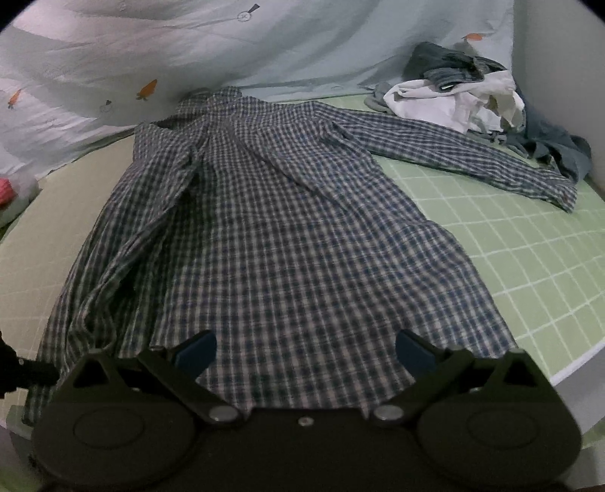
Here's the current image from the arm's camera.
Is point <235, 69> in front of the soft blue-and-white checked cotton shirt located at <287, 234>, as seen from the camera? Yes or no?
no
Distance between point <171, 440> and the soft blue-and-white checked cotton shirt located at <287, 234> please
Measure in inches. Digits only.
9
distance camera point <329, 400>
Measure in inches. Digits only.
7
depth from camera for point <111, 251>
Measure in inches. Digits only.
9
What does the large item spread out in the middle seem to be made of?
Soft woven fabric
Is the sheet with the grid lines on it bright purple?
No, the sheet with the grid lines is pale green.
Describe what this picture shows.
A dark checked long-sleeved shirt is spread out on a bed, with a pile of crumpled clothes behind it on the right and a black gripper in the foreground.
